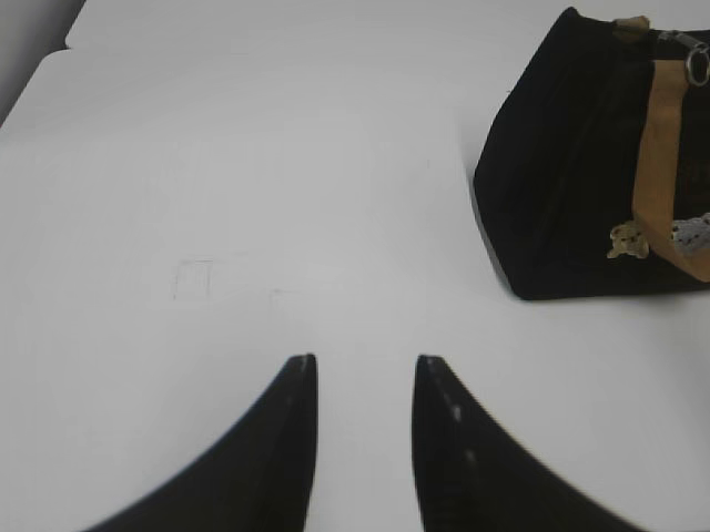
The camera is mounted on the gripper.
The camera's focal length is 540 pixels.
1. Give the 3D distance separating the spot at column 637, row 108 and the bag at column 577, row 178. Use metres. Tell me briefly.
Around 0.045 m.
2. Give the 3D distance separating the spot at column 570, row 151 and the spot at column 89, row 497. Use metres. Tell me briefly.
Around 0.296 m.
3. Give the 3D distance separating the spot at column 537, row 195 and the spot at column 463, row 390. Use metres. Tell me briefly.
Around 0.242 m.
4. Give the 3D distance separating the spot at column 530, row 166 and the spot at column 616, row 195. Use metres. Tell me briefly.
Around 0.049 m.
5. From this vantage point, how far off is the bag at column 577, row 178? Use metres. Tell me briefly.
0.297 m from the camera.
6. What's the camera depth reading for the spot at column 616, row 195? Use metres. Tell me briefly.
Close to 0.300 m.
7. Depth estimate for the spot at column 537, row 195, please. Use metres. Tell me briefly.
Its depth is about 0.319 m.
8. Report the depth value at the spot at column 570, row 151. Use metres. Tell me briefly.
Around 0.292 m.
